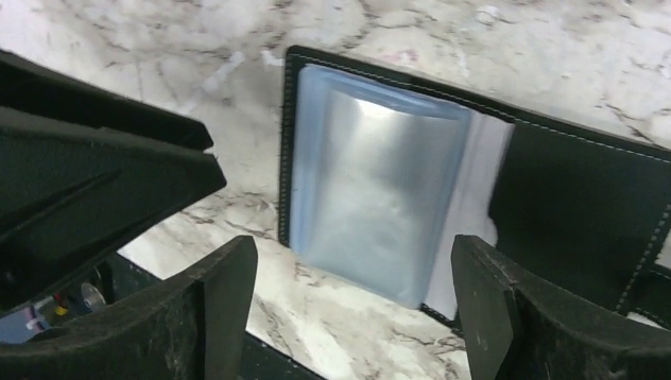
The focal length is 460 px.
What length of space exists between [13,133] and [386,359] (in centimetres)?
18.9

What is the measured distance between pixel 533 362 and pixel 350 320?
0.568 ft

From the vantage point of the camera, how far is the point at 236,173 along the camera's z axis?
25.2 cm

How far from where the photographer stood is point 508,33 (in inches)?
6.01

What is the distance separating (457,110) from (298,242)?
0.110 m

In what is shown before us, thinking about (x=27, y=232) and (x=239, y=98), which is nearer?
(x=27, y=232)

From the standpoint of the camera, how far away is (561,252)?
16.7cm

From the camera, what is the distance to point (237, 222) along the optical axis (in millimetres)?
266

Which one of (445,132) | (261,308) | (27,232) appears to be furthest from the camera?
(261,308)

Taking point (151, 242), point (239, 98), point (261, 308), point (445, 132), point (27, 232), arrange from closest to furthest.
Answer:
point (27, 232)
point (445, 132)
point (239, 98)
point (261, 308)
point (151, 242)

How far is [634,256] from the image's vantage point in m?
0.154

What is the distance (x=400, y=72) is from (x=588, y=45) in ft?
0.223

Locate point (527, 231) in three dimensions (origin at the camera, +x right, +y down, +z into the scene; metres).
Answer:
(0.074, 0.016, 0.172)

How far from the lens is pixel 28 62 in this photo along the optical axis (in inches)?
6.92

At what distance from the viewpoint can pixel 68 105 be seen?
0.588 ft

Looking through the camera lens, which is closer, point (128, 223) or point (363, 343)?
point (128, 223)

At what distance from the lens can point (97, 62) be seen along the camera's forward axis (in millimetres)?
282

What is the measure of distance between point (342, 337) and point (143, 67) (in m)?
0.184

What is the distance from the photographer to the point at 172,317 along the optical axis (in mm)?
89

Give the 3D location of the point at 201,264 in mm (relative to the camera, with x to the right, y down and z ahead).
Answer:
(-33, 19, 118)

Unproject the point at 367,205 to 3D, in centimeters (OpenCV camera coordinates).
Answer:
(1.5, 0.7, 21.1)

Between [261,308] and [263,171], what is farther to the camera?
[261,308]

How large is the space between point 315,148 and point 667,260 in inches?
5.79
